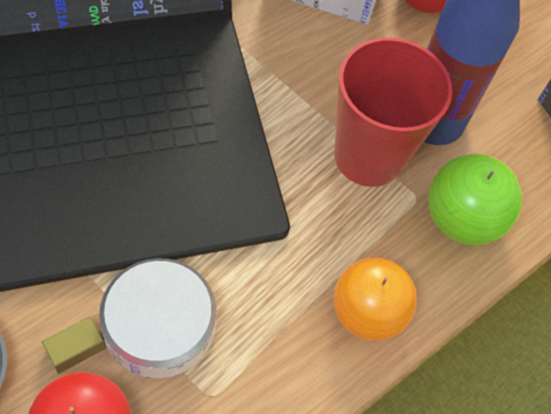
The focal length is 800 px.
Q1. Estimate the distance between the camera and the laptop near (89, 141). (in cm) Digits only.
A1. 67.1

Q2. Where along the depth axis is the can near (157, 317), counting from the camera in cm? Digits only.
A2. 58.0

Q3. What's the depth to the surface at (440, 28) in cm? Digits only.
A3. 61.8

